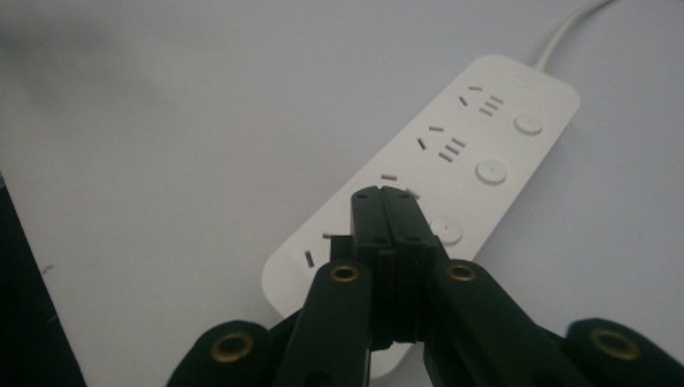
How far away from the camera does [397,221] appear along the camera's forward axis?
0.275ft

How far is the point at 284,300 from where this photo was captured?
0.462 feet

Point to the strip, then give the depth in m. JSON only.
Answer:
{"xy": [450, 170], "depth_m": 0.174}

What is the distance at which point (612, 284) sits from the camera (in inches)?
6.82

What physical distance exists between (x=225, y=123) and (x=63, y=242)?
0.114 metres

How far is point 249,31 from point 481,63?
0.189 meters

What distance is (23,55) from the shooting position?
278 millimetres

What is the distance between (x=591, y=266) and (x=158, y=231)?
22.9 cm

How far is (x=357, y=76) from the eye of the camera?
26.1cm

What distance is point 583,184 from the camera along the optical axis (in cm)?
20.6

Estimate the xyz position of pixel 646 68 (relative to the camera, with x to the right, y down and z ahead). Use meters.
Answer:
(0.229, -0.094, 0.262)

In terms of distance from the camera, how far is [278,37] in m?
0.288

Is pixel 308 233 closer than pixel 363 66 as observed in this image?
Yes

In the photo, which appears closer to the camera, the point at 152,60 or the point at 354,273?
the point at 354,273

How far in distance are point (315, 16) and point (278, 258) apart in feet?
0.782

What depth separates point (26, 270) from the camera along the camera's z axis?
18.0cm

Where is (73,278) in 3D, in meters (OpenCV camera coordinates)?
(-0.137, 0.043, 0.178)

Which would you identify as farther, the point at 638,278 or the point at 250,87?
the point at 250,87
